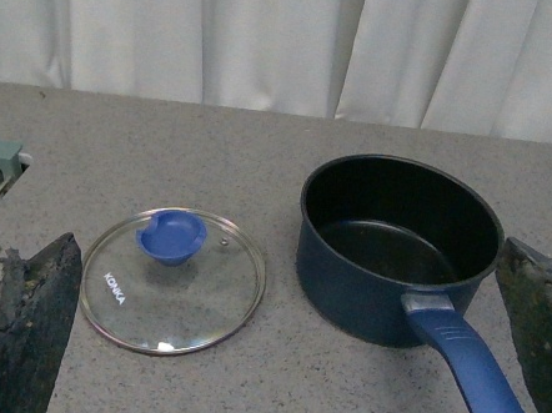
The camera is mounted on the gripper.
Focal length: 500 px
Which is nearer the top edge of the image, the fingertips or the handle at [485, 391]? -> The fingertips
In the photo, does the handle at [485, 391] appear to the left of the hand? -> Nope
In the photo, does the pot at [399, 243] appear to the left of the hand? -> Nope
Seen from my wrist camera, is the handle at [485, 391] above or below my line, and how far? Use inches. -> Down: 7.0 inches
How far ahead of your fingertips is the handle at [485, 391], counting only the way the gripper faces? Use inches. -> 3.6 inches
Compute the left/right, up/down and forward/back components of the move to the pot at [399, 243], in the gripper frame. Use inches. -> Right: 6.0 inches, down: 10.2 inches and forward: 12.5 inches
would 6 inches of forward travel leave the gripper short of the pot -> Yep
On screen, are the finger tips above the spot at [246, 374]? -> Yep
